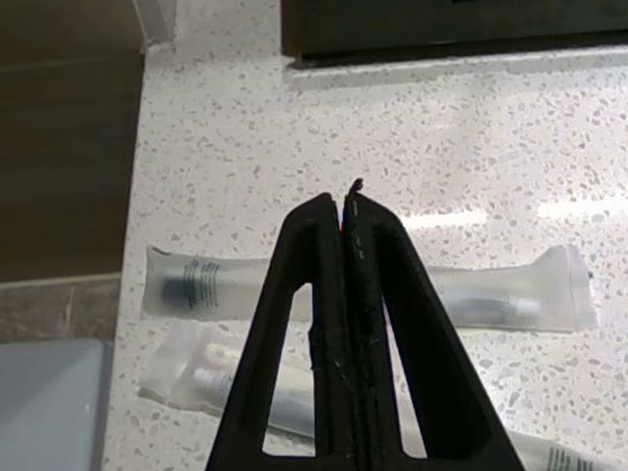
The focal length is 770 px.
**Question:** The surface at column 102, row 276 vs the surface at column 418, row 217: is the first one farther from the camera?
(1) No (2) Yes
**Answer:** 2

**Question:** Find the depth of the surface at column 117, row 186.
(1) 0.618 m (2) 0.319 m (3) 1.198 m (4) 2.324 m
**Answer:** 1

**Question:** Depth estimate for the surface at column 66, row 267, please.
(1) 0.703 m (2) 0.364 m (3) 0.098 m (4) 0.189 m
**Answer:** 1

**Question:** dist the surface at column 102, row 276 to the surface at column 98, row 4?
(1) 1.480 m (2) 0.145 m (3) 0.682 m (4) 0.314 m
**Answer:** 4

**Question:** What distance is the surface at column 580, row 193 from the camera at?
(1) 0.408 m (2) 0.586 m
**Answer:** 1

